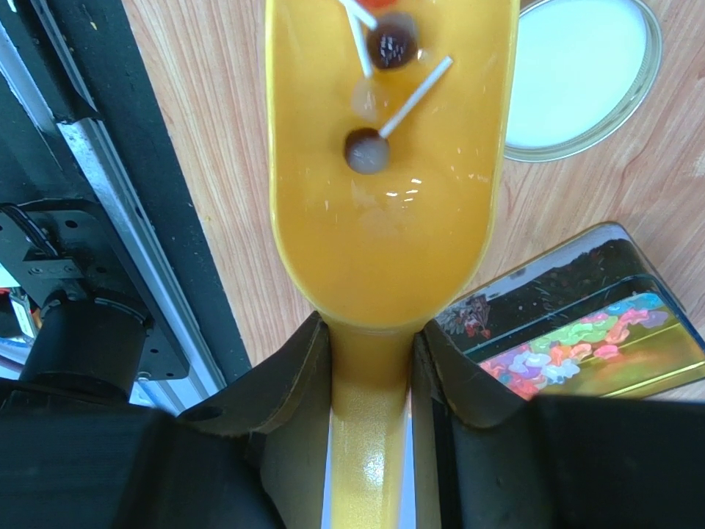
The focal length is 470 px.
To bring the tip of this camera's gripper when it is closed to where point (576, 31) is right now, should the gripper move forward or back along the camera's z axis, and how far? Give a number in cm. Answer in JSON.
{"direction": "forward", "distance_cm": 5.0}

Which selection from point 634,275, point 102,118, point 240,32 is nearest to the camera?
point 240,32

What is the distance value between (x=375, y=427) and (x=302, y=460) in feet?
0.17

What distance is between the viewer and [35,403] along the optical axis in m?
0.24

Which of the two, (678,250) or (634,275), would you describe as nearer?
(634,275)

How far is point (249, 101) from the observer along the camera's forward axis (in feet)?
0.73

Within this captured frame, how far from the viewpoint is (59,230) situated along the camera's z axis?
0.28m

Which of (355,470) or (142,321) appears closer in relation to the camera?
(355,470)

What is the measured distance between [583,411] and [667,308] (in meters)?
0.31

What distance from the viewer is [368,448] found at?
13.1 centimetres

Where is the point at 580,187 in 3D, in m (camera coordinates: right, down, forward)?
(0.135, -0.045, 0.274)

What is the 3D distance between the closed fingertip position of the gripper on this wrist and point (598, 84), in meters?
0.17

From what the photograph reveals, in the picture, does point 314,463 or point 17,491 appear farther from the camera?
point 314,463

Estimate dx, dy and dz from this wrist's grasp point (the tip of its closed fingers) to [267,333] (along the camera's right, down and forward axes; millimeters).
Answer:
(-72, 39, 235)

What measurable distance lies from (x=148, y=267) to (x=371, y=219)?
0.24m

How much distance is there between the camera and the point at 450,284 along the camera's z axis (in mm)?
115

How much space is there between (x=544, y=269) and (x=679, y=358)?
0.513 ft

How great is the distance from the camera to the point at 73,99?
0.22 metres

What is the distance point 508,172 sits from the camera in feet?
0.86

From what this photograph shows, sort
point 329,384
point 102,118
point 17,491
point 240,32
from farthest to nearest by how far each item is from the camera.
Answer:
point 102,118
point 240,32
point 329,384
point 17,491

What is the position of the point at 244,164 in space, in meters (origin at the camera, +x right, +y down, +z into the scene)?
(-0.057, -0.053, 0.252)

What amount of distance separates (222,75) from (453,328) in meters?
0.23

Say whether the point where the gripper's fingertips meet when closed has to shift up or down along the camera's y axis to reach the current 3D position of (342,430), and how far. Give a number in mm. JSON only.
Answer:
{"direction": "down", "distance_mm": 29}

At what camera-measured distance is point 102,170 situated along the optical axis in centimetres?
25.1

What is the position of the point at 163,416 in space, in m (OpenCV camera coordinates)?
(-0.014, 0.012, 0.036)

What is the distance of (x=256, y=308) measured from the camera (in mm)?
355

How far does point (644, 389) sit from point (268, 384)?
0.42 m
